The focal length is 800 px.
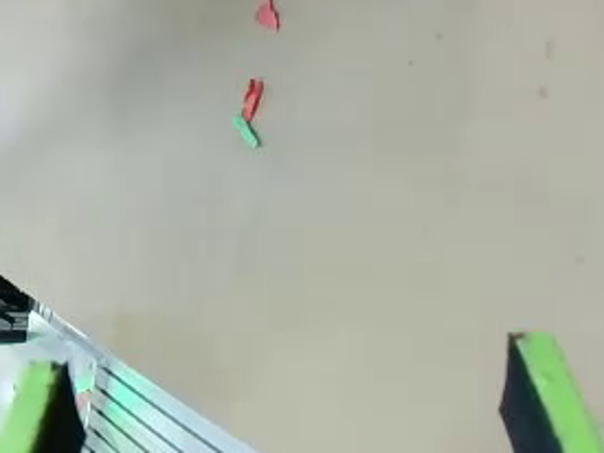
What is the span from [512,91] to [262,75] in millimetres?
221

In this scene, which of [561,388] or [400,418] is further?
[400,418]

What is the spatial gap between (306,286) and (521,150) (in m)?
0.180

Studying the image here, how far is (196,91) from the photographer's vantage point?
64.1 centimetres

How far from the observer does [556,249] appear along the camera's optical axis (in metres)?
0.392

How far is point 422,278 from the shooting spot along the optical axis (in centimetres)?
45.7

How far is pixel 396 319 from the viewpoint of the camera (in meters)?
0.469

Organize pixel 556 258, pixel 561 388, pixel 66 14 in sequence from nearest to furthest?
pixel 561 388 → pixel 556 258 → pixel 66 14

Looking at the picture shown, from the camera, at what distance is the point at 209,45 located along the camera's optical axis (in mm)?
631

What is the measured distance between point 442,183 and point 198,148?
247mm

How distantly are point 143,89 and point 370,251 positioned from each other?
0.318 meters

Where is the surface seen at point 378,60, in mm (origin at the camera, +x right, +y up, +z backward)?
(49, 102, -491)

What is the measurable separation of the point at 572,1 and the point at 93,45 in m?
0.542

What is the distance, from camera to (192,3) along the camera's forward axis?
2.144 feet

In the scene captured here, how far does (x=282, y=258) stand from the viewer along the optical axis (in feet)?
1.807

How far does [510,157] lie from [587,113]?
51 millimetres

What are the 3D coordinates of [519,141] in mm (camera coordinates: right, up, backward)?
(116, 42, -412)

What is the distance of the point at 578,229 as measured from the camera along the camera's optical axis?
38.3 cm

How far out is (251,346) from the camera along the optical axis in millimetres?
566

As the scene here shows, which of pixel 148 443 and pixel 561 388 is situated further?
pixel 148 443

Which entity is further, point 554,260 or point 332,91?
point 332,91

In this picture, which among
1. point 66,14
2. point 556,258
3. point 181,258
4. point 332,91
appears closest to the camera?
point 556,258

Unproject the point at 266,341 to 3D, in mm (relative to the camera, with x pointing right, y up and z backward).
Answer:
(-23, -81, -556)
